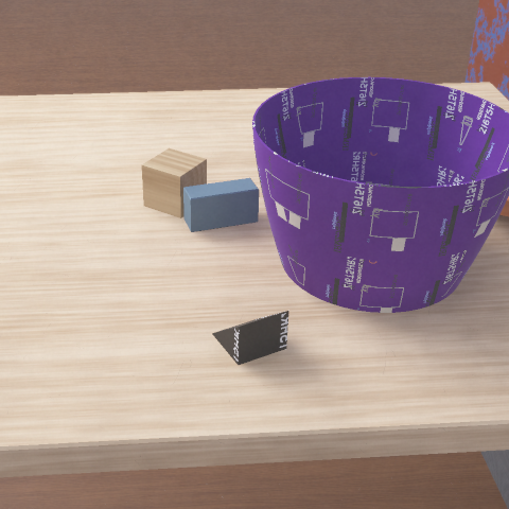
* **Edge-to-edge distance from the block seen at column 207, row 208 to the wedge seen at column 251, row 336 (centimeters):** 15
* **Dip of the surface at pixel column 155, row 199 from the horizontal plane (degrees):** 90
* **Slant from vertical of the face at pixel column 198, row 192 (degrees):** 88
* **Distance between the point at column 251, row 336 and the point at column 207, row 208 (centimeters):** 20
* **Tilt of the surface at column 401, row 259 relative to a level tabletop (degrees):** 77
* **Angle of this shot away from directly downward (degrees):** 57
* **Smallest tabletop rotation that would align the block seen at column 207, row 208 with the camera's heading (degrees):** 70
